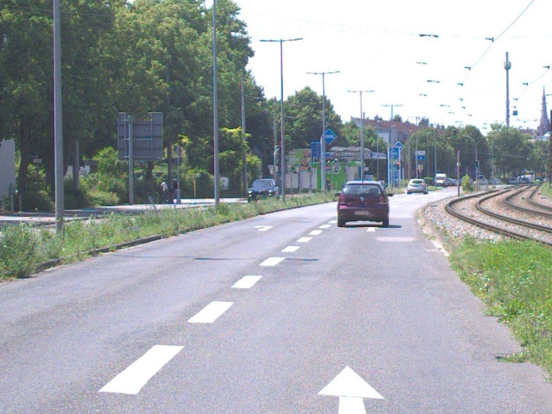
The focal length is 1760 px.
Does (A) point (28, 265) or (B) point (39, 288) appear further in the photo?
(A) point (28, 265)

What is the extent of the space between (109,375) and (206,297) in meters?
8.61

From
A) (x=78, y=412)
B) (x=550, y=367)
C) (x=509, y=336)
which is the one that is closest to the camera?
(x=78, y=412)

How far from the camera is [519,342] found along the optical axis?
1689 cm

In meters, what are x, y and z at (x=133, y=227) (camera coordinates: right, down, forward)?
(-3.24, 0.46, 40.31)

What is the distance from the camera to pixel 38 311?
2022cm

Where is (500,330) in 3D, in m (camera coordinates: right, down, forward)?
(2.32, 1.27, 18.13)

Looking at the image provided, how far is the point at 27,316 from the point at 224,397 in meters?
7.12

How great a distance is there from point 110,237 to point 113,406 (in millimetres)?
22550

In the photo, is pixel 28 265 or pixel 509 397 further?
pixel 28 265

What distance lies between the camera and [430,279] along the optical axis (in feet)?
89.1

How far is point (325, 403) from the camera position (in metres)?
12.2

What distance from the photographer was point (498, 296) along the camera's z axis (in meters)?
22.3

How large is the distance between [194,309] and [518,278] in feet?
15.5

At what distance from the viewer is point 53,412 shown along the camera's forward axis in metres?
11.6

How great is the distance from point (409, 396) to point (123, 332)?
5543 millimetres

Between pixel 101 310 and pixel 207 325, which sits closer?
pixel 207 325

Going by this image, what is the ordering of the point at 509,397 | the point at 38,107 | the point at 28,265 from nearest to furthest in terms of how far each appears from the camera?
the point at 509,397, the point at 28,265, the point at 38,107

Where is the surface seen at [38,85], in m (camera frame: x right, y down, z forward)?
(-10.55, -5.37, 78.78)

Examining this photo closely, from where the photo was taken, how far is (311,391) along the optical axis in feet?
42.2

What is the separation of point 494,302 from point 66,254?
1083 centimetres

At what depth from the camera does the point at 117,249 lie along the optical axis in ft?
116

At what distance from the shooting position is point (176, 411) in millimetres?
11809
